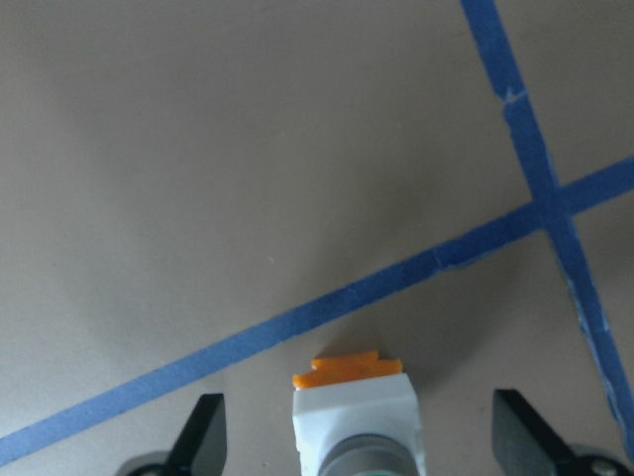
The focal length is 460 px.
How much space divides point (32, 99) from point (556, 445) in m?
0.18

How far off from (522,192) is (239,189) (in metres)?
0.10

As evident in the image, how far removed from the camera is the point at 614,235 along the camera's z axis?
0.16 metres

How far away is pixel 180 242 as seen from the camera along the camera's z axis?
0.15 metres

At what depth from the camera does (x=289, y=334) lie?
16.2 cm

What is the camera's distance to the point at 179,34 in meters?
0.14

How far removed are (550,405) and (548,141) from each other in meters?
0.10

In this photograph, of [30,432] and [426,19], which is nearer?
[426,19]

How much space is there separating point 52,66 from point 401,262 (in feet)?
0.42

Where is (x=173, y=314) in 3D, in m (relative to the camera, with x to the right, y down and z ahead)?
(-0.052, 0.028, 0.159)

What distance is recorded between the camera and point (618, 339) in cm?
16.5

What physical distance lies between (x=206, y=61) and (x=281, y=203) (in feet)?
0.17

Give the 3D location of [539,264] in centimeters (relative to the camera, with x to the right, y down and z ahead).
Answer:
(7.5, 1.0, 15.9)

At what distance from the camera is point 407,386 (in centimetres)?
13.6

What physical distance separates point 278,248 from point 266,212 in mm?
13

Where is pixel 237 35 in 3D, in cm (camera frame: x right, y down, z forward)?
(-2.7, -6.3, 14.4)

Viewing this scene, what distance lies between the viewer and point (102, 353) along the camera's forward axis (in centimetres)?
16.1

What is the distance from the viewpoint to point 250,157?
15.1 cm

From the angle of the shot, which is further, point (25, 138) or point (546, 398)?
point (546, 398)

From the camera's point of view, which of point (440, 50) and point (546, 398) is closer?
point (440, 50)

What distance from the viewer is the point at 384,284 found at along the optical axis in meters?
0.16
